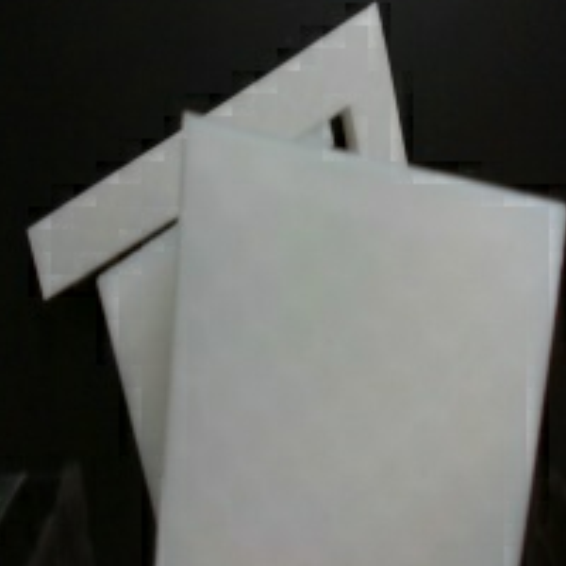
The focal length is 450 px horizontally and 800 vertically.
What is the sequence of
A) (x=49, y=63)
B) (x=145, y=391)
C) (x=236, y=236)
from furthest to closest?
(x=49, y=63)
(x=145, y=391)
(x=236, y=236)

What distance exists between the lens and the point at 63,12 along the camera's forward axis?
229 millimetres

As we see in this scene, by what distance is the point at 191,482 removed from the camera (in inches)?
2.92

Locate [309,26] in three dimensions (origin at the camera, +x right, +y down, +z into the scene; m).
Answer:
(0.014, -0.075, 0.230)

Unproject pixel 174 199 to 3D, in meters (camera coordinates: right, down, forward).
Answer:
(-0.051, -0.022, 0.207)

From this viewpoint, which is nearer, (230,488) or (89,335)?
(230,488)

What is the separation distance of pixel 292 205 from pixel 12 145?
0.717 feet

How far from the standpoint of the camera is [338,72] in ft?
0.680

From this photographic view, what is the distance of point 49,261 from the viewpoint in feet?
0.680

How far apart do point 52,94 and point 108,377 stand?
0.289 feet

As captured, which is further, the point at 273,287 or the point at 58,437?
the point at 58,437

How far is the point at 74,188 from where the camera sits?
235 mm

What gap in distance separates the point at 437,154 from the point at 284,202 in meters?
0.187

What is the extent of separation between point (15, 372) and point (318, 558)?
222 millimetres

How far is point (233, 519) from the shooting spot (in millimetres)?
75

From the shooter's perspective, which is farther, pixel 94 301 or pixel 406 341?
pixel 94 301

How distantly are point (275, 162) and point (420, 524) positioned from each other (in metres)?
0.041

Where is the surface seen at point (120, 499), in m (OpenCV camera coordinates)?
(-0.089, 0.067, 0.246)

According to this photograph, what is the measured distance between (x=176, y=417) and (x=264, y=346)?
16mm

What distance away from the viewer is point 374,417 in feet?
0.241

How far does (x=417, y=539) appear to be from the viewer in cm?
7.5

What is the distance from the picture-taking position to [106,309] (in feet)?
0.336

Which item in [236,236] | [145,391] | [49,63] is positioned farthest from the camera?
[49,63]
